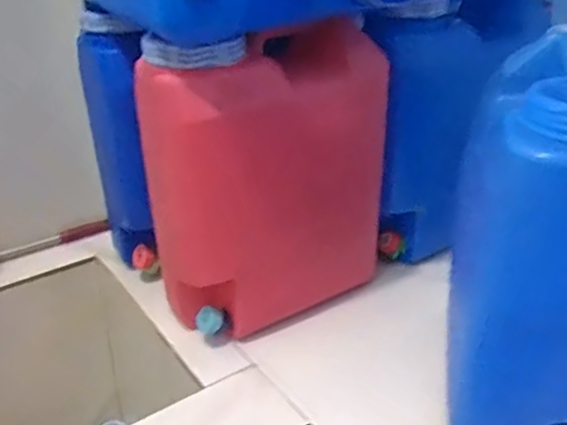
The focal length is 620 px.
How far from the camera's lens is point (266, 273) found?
828 mm

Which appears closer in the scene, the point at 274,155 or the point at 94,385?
the point at 274,155

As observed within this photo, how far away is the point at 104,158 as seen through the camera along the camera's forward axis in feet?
3.179

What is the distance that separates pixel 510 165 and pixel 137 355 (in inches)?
34.57

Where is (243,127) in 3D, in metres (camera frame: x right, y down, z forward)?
(-0.047, -0.099, 0.737)

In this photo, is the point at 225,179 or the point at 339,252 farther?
the point at 339,252

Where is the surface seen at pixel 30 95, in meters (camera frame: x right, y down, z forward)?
(-0.489, -0.225, 1.221)

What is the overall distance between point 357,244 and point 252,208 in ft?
0.694

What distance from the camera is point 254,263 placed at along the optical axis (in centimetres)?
81.2

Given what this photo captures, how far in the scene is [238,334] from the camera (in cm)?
86.5

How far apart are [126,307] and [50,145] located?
422mm

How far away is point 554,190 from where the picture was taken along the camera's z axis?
52.5 cm

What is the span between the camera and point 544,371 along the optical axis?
56.4 cm

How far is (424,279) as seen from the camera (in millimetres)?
996

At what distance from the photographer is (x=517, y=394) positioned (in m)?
0.580

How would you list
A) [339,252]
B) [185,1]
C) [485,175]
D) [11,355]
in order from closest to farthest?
[485,175]
[185,1]
[339,252]
[11,355]

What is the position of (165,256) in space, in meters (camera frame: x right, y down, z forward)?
(-0.161, 0.060, 0.848)

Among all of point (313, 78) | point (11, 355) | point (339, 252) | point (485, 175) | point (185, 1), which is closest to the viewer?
point (485, 175)

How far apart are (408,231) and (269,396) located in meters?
0.373

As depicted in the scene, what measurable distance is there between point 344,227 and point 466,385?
0.991 ft

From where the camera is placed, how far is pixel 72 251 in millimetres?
1134

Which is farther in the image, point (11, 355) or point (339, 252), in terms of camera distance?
point (11, 355)

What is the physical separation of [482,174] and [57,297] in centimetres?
78.9
